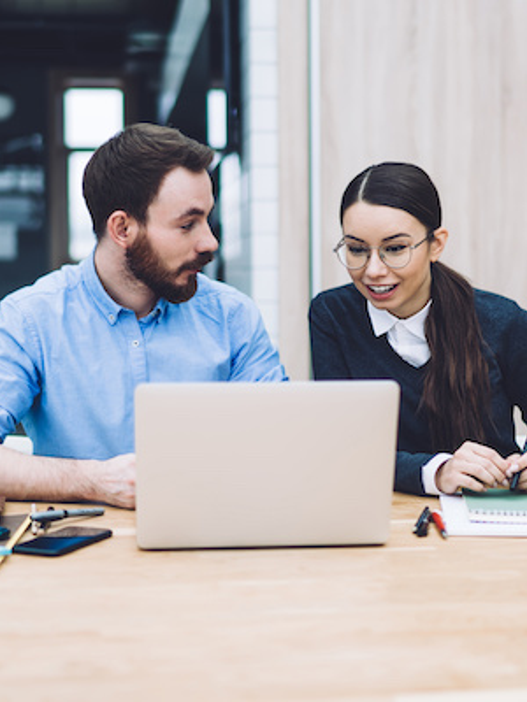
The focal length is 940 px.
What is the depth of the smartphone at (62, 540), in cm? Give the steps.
Edge pixels: (12, 552), (111, 531)
True size across the line of sight ≈ 14.4 cm
Size in the image = √((111 − 12)² + (552 − 531)²) = 101 px
Depth = focal length × true size / size in the image = 940 × 14.4 / 101 = 134.0 cm
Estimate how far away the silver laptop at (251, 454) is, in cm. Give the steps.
Edge pixels: (136, 467), (395, 464)
True size across the line of sight ≈ 34.7 cm
Size in the image = √((395 − 136)² + (467 − 464)²) = 259 px
Depth = focal length × true size / size in the image = 940 × 34.7 / 259 = 125.9 cm
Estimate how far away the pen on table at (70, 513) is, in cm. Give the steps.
Edge pixels: (30, 518), (103, 508)
True size across the line of sight ≈ 11.6 cm
Size in the image = √((103 − 30)² + (518 − 508)²) = 74 px
Depth = focal length × true size / size in the image = 940 × 11.6 / 74 = 147.4 cm
